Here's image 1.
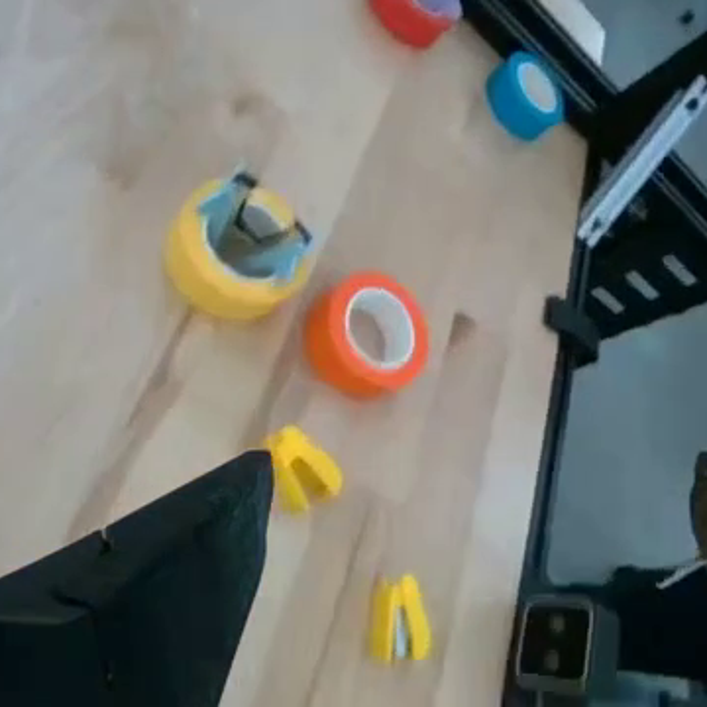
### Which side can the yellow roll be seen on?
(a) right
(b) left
b

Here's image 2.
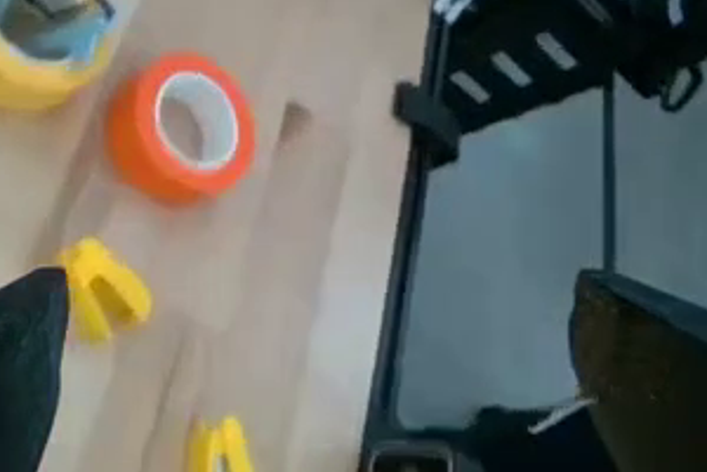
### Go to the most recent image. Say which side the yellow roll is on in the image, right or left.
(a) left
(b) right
a

